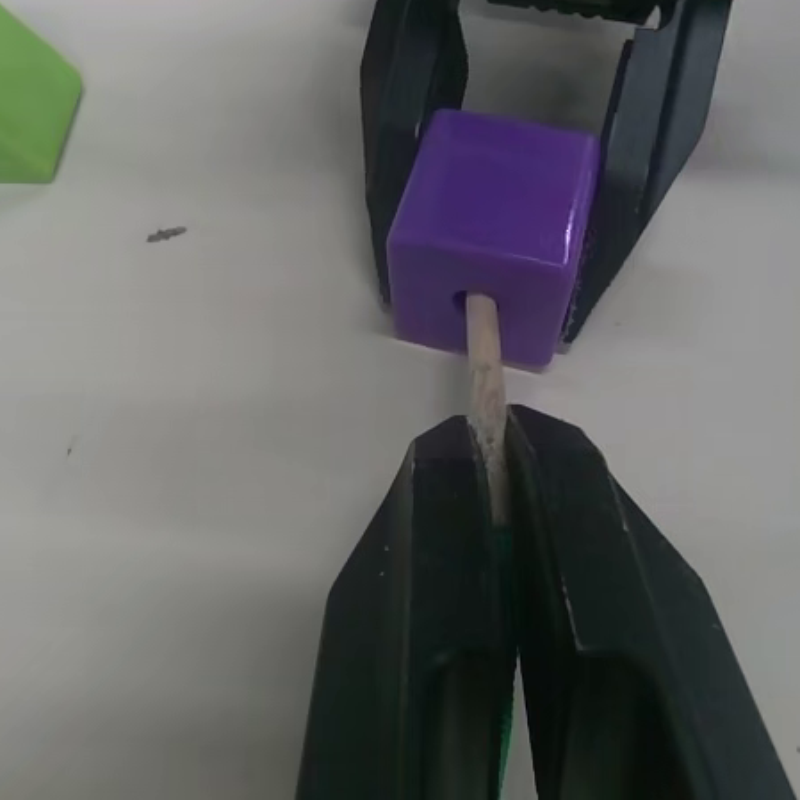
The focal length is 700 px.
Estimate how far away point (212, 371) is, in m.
0.116
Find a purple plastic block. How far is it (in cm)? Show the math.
Pixel: (490, 220)
Opposite edges: (396, 217), (579, 255)
Size in pixels = √((579 − 396)² + (255 − 217)²) = 187 px
True size ≈ 2.7 cm
Depth = focal length × true size / size in pixels = 700 × 2.7 / 187 = 10.1 cm
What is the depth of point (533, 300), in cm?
10.3
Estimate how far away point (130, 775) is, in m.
0.089
